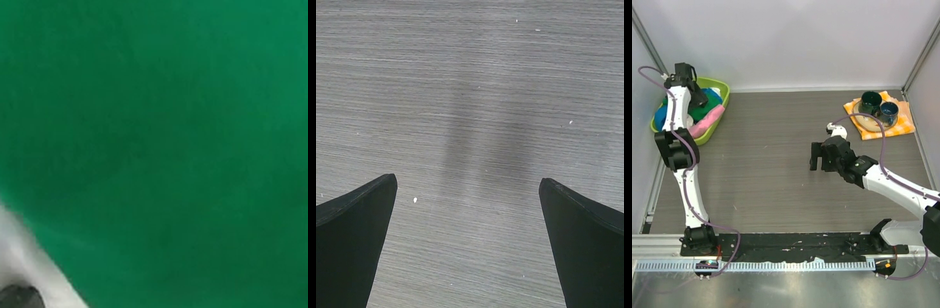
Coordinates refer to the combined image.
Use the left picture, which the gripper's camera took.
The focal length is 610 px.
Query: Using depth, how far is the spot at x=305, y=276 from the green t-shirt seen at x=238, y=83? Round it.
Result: approximately 4 centimetres
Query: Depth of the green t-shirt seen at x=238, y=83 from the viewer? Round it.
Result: approximately 10 centimetres
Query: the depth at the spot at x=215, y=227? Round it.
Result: approximately 11 centimetres
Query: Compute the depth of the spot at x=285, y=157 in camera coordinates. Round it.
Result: approximately 11 centimetres
